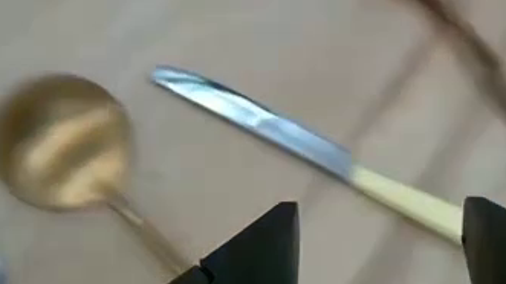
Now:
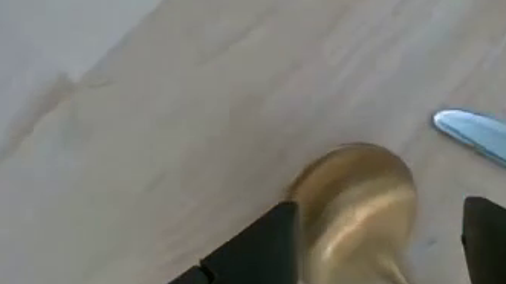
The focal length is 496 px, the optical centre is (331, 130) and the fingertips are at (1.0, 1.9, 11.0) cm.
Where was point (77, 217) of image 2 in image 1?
out of view
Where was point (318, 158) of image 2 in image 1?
[34, 90]
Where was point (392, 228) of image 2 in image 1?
[112, 163]
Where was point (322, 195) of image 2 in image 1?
[38, 125]
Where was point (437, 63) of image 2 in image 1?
[154, 32]
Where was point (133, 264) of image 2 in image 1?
out of view
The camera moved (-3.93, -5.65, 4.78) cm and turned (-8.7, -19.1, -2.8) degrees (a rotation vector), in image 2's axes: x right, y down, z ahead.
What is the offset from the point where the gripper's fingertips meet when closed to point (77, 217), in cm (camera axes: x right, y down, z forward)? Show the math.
Match in image 1: out of view, so can't triangulate
Depth by eye ~ 15.7 cm
Right of the camera = (x - centre x) * depth / focal length = (77 - 331) * 15.7 / 496 = -8.0 cm
Down from the camera = (y - centre y) * depth / focal length = (217 - 130) * 15.7 / 496 = 2.8 cm
From the fingertips = (right, down, depth) - fingertips = (-8.0, 2.8, 15.7) - (1.0, 1.9, 11.0) = (-9.0, 0.9, 4.7) cm
Is that point where the fingertips would close? no
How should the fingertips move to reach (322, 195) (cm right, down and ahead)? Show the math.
Match in image 1: (38, 125)
Lens distortion: small
With the camera's turn undone = (38, 125) rotated by (8.7, 19.1, 2.8) degrees = (230, 45)
Parallax in y = 45 - 195 = -150 px
Pixels from centre = 45 - 130 = -85 px
Depth = (focal length * move down - pixels from centre * move ahead) / parallax = (496 * (-5.65) - (-85) * 4.78) / (-150) = (-2802.4 - (-406.3)) / (-150) = -2396.1 / (-150) = 16.0 cm
Right of the camera = (x - centre x) * depth / focal length = (322 - 331) * 16.0 / 496 = -0.3 cm
Down from the camera = (y - centre y) * depth / focal length = (195 - 130) * 16.0 / 496 = 2.1 cm
From the fingertips = (right, down, depth) - fingertips = (-0.3, 2.1, 16.0) - (1.0, 1.9, 11.0) = (-1.3, 0.2, 5.0) cm
Is that point where the fingertips would close? no
